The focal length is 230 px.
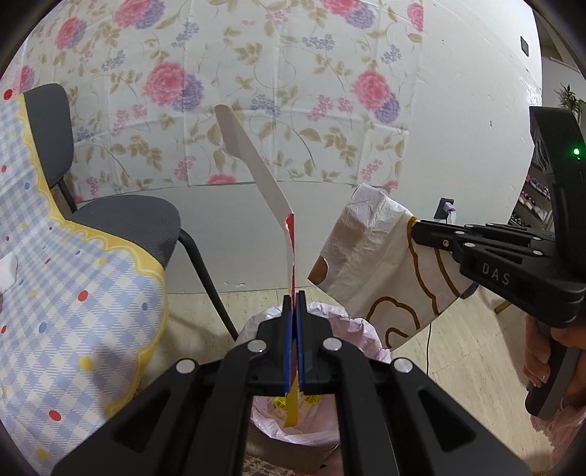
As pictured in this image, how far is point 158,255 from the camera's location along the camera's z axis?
24.4cm

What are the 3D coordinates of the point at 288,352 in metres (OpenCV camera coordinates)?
(-0.001, 0.038, 0.075)

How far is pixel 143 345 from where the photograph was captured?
0.642 ft

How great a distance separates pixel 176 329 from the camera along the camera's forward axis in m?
0.633

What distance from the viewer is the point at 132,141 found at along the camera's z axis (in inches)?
16.21

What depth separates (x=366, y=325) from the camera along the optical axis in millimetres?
391

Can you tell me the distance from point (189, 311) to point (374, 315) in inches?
26.41

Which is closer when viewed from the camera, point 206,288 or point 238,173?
point 206,288

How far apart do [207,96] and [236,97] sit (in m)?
0.067

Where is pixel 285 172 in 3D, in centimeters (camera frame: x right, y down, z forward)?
(-1.6, -19.0, 55.4)

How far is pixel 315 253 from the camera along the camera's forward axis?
2.424 ft

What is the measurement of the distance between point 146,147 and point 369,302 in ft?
1.880

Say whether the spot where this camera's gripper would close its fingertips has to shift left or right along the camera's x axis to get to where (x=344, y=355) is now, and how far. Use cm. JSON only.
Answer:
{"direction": "right", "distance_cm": 1.8}

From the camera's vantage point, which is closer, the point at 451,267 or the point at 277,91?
the point at 451,267

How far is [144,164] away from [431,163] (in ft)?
2.759

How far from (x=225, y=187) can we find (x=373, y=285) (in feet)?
1.519

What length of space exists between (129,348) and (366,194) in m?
0.285

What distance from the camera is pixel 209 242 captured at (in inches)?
25.11

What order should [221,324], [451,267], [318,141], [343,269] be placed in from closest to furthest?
[451,267], [343,269], [318,141], [221,324]

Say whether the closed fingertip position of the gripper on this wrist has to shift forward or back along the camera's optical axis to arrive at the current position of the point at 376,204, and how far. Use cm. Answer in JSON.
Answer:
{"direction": "forward", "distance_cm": 6.0}

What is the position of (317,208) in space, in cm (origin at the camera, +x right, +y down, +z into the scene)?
(7.2, -10.9, 63.6)

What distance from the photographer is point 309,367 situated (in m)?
0.068

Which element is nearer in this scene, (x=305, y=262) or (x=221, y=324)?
(x=221, y=324)

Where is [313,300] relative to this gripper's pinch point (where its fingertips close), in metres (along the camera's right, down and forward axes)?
(0.076, 0.154, 0.658)

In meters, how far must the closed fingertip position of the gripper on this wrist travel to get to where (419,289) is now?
0.118

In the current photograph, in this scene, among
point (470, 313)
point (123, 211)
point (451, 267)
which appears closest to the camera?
point (451, 267)

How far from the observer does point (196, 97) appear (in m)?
0.394
